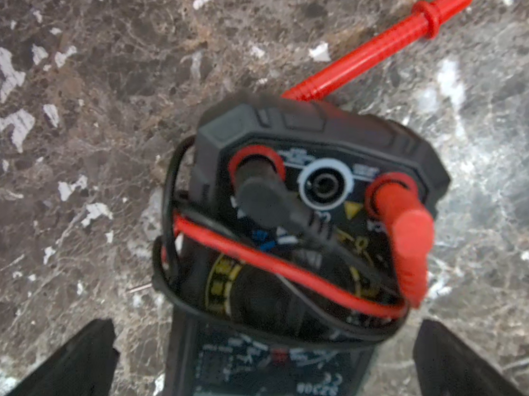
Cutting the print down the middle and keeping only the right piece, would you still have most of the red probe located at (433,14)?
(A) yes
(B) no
(A)
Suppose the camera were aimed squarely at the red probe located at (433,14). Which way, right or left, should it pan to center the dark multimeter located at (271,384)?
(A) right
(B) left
(B)
